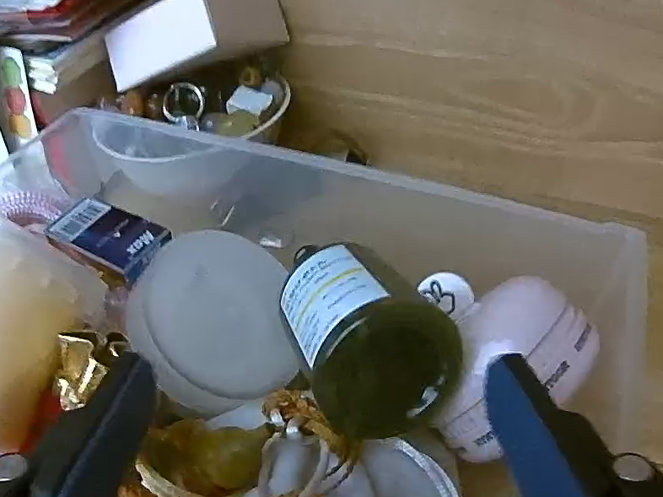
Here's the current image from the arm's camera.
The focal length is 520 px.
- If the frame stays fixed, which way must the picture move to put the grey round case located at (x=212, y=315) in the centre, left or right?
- right
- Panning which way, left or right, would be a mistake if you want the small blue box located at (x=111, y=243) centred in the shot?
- right
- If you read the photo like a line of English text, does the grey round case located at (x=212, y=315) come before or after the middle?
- before
